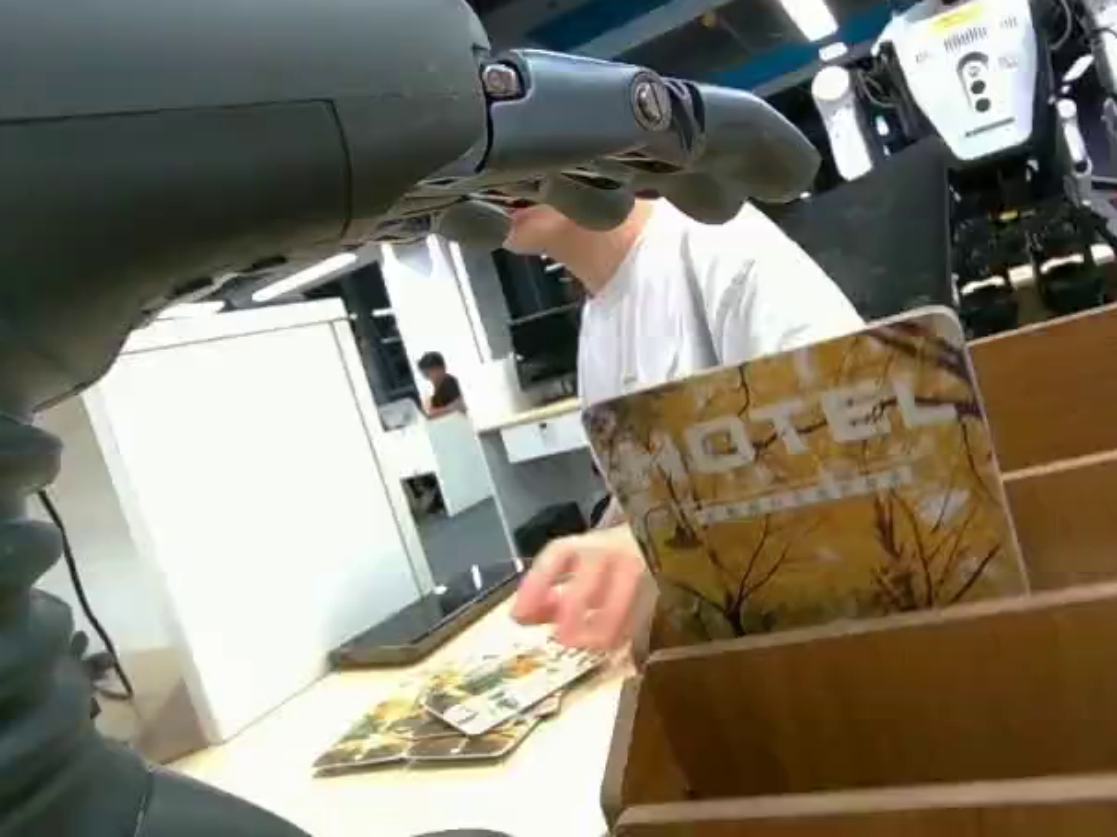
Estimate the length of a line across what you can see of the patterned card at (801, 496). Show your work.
Actual size ~ 4.7 cm
Edges: (641, 540), (991, 445)
Apparent size = sqrt((991 - 641)**2 + (540 - 445)**2) = 363 px
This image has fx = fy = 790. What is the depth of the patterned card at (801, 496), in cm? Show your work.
Distance from the camera = focal length * actual size / apparent size = 790 * 4.7 / 363 = 10.2 cm
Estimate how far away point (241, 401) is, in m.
0.525
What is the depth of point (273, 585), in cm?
50.9
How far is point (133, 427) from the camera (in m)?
0.462
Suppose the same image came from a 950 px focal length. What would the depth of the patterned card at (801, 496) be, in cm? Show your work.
Distance from the camera = focal length * actual size / apparent size = 950 * 4.7 / 363 = 12.3 cm
